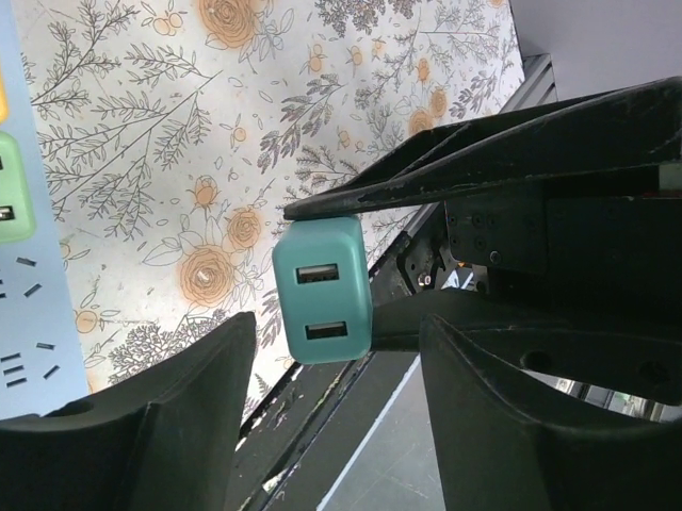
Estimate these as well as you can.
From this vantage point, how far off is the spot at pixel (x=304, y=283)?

About 135 mm from the camera.

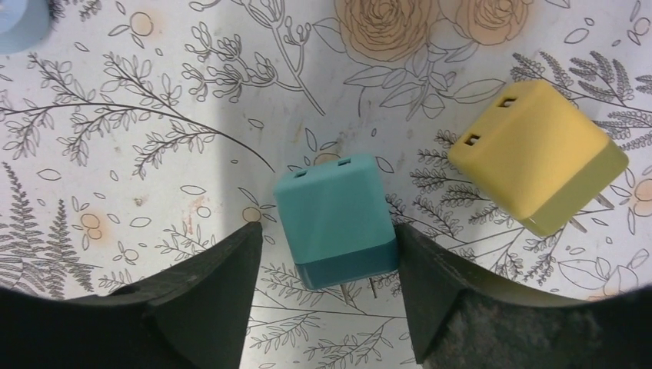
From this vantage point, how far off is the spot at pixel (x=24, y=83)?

About 139 mm from the camera.

